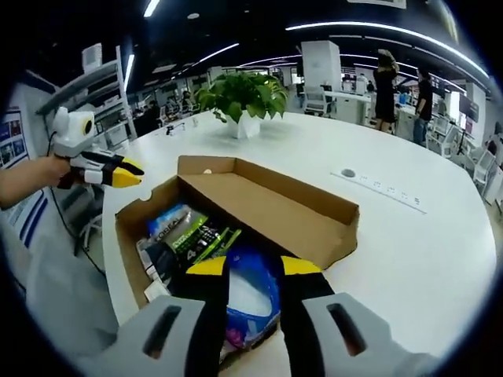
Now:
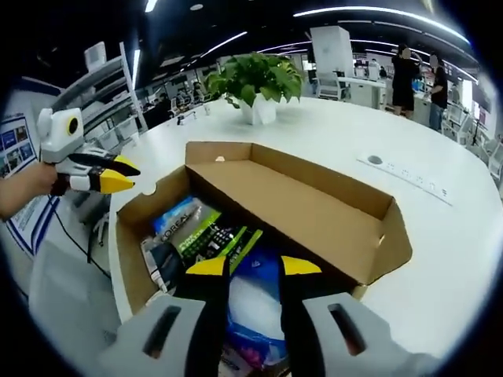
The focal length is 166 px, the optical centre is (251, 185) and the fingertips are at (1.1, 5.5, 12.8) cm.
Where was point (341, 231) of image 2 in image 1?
[306, 232]
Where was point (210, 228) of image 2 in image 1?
[199, 229]
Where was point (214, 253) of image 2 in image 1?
[202, 248]
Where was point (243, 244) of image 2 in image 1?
[226, 241]
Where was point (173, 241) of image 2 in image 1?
[166, 240]
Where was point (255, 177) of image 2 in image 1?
[237, 187]
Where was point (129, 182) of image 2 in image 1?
[137, 179]
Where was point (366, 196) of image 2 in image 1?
[334, 205]
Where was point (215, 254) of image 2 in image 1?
[203, 249]
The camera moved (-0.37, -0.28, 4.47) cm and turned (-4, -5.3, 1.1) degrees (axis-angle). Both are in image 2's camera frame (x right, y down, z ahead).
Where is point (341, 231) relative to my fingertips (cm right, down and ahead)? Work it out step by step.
In image 1: (306, 232)
Lens distortion: too large to triangulate
Depth by eye ≈ 14.5 cm
Right of the camera ≈ 9.0 cm
Down from the camera ≈ 4.6 cm
Offset = (right, down, depth) - fingertips = (9.0, 4.6, 14.5) - (1.1, 5.5, 12.8) = (7.9, -0.9, 1.7) cm
Between the fingers? no
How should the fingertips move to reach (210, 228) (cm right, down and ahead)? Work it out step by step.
In image 1: (199, 229)
Lens distortion: too large to triangulate
Depth by eye ≈ 19.1 cm
Right of the camera ≈ -5.0 cm
Down from the camera ≈ 5.1 cm
Offset = (right, down, depth) - fingertips = (-5.0, 5.1, 19.1) - (1.1, 5.5, 12.8) = (-6.1, -0.4, 6.3) cm
Between the fingers? no
